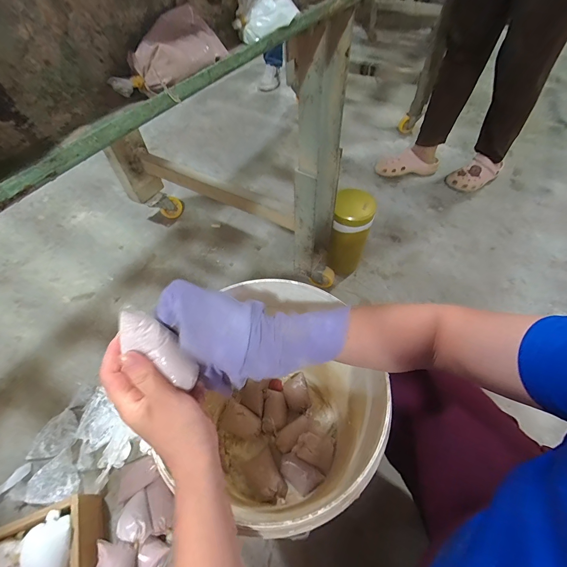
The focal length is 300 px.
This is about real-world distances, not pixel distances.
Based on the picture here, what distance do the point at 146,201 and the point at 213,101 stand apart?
3.297 ft

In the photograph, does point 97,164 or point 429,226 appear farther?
point 97,164

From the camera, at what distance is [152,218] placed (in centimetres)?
107.5

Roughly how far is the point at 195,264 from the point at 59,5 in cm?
77.7

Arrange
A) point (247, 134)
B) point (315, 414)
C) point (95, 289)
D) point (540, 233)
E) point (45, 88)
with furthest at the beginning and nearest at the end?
1. point (247, 134)
2. point (540, 233)
3. point (95, 289)
4. point (315, 414)
5. point (45, 88)

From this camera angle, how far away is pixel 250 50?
0.904ft

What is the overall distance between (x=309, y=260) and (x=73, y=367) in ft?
2.185

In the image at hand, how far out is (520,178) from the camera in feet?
3.870

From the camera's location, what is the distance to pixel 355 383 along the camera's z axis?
1.621 ft

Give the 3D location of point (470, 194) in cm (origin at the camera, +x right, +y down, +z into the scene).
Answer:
(69.6, -33.3, 112.9)

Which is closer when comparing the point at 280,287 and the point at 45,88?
the point at 45,88

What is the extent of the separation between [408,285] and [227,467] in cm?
67.0

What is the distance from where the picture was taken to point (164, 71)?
218mm

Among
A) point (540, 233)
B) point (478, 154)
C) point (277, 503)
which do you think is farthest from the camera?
point (478, 154)

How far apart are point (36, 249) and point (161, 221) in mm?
415

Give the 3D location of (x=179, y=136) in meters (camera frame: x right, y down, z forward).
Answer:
(-0.452, -0.637, 1.311)

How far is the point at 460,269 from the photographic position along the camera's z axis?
0.922m

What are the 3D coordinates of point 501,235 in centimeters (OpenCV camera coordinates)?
(72.4, -16.1, 100.4)

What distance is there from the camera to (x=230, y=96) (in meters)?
1.690

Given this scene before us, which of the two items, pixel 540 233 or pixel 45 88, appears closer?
pixel 45 88

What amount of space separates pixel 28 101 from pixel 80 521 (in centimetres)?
65.1

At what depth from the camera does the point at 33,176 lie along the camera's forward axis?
0.566 feet

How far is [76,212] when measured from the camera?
3.644 ft
